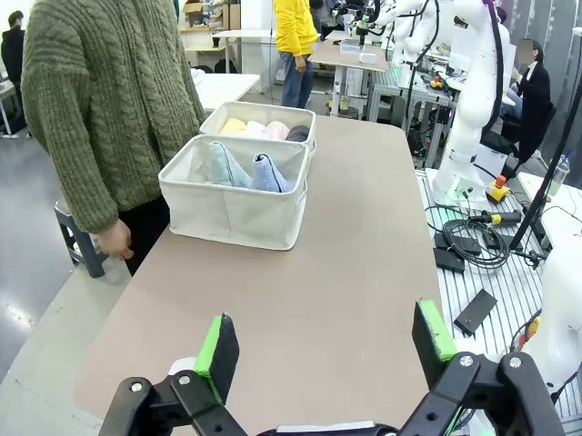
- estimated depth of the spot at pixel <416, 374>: 18.3 in.
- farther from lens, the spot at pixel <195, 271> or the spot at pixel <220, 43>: The spot at pixel <220, 43>.
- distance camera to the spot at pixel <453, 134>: 39.3 in.
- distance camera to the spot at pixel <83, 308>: 58.0 in.
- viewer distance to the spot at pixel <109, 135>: 22.9 in.
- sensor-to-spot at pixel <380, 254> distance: 26.5 in.
